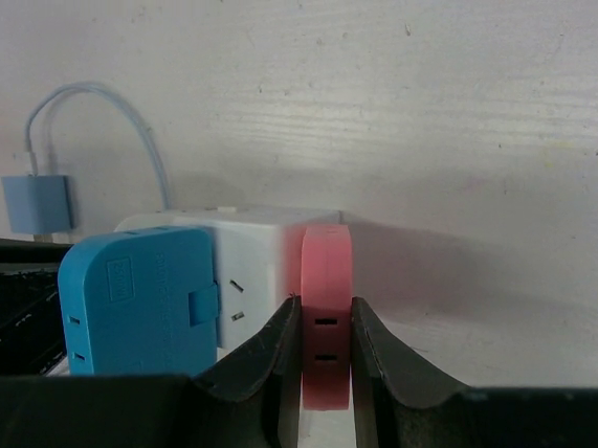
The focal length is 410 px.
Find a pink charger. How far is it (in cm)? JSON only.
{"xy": [326, 248], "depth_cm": 13.4}
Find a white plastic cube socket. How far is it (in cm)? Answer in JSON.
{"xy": [256, 238], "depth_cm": 15.7}
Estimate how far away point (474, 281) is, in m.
0.19
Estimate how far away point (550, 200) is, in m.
0.17
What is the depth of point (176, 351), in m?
0.15
